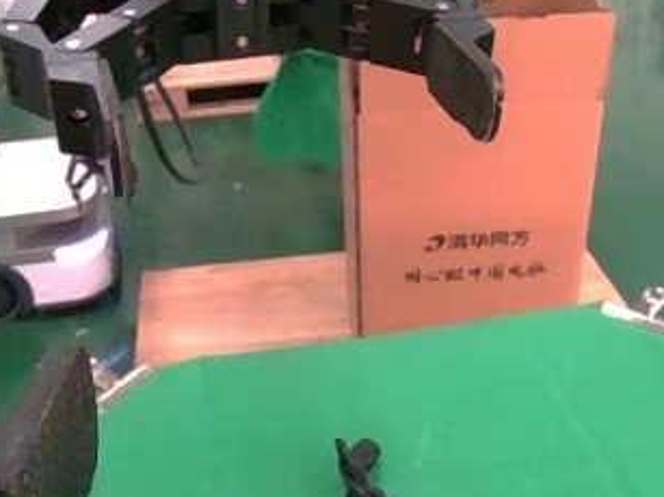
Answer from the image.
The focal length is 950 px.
Prompt: how far apart the surface at (437, 478) and the surface at (649, 457)
Roughly is fine.
Response: Approx. 18 centimetres.

Prompt: What's the camera depth reading for the surface at (206, 476)? Roughly is fine.
Response: Approx. 77 centimetres.

Prompt: Guess how far the surface at (649, 457) is from the lens. Roughly is fine.
Response: Approx. 76 centimetres.

Prompt: whats closer to the camera the surface at (437, 478) or the surface at (602, 351)
Response: The surface at (437, 478).

Prompt: What's the depth of the surface at (360, 407) in this frame? Roughly is fine.
Response: Approx. 84 centimetres.

